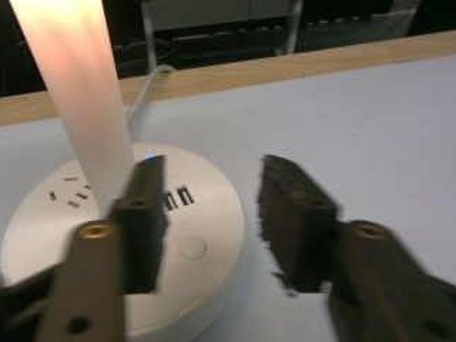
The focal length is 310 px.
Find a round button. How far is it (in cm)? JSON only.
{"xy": [193, 248], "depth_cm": 13.6}
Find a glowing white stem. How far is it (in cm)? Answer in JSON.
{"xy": [74, 91], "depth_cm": 9.6}
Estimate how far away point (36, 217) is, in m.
0.152
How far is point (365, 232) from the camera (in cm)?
7.1
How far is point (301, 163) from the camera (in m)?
0.216
